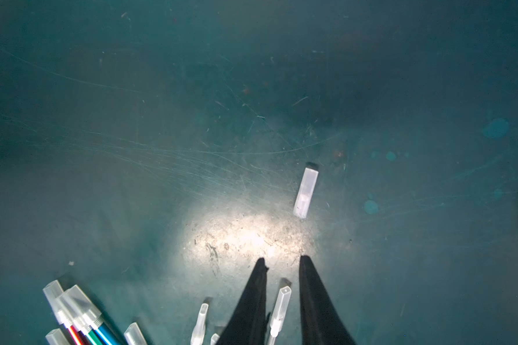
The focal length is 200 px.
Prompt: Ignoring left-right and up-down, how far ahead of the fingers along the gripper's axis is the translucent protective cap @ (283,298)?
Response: Roughly 5.3 centimetres

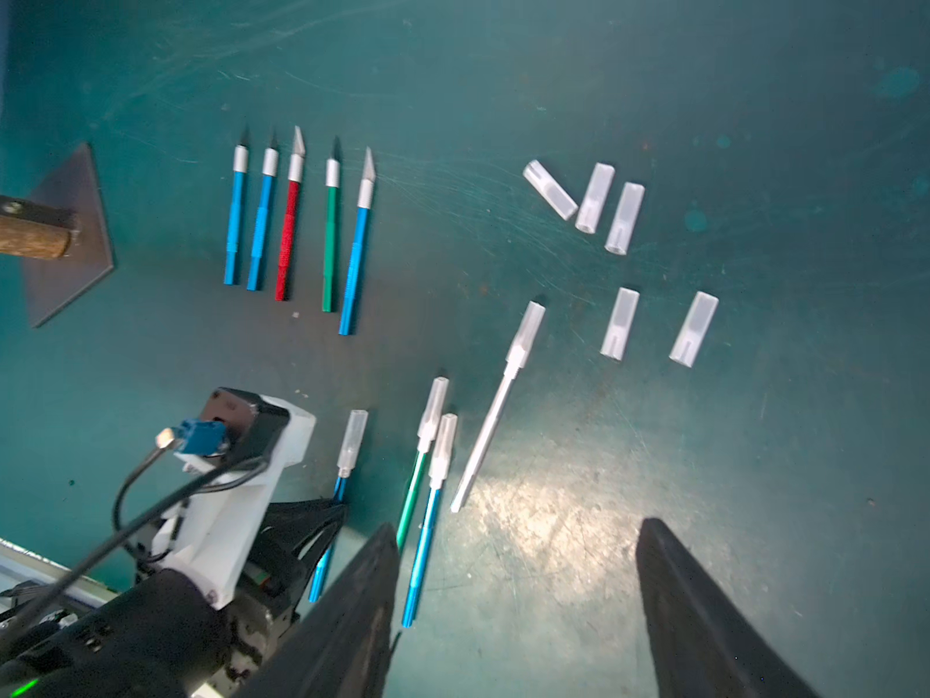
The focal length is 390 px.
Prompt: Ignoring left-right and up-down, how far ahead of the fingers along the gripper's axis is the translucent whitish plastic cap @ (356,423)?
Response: Roughly 17.0 centimetres

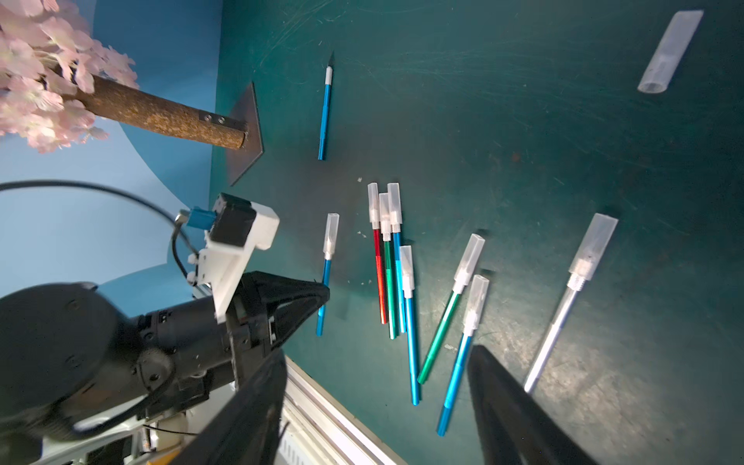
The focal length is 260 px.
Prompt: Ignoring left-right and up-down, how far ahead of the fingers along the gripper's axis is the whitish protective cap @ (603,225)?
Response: Roughly 8.8 centimetres

